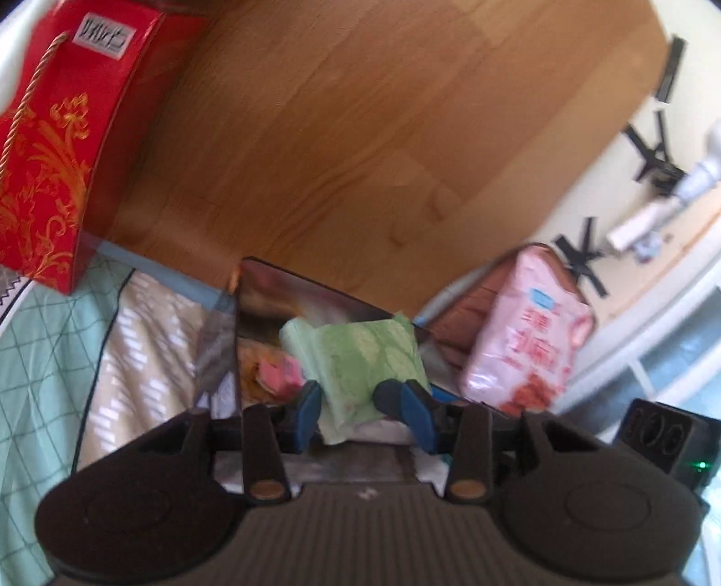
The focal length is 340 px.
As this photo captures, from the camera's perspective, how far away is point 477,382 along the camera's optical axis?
0.35 metres

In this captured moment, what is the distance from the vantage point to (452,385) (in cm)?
27.5

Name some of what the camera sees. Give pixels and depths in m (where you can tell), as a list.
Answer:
- shiny metal box (285, 292): 0.212 m
- wooden board (359, 133): 0.236 m
- green leaf-patterned snack packet (363, 361)
- pink snack bag (526, 332): 0.338 m
- red gift bag (58, 146)

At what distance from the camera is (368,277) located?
359mm

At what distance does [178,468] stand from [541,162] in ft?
1.08

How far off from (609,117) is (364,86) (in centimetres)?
24.6

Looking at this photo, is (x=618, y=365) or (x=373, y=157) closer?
(x=373, y=157)

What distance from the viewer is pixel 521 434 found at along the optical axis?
0.08 metres

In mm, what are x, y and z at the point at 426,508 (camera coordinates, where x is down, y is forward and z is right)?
(38, 51, 12)

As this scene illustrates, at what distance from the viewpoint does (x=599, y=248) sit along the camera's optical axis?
378 millimetres

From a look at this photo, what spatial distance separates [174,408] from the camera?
0.583 feet

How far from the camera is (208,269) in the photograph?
28.4 cm

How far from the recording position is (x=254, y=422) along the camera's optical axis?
0.281 ft

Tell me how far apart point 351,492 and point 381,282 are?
1.037 ft

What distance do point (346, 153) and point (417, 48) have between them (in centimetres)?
10.0

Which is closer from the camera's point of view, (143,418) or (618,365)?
(143,418)

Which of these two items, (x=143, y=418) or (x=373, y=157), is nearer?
(x=143, y=418)

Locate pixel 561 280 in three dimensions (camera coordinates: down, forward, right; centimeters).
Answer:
(-1.7, 36.1, 24.4)
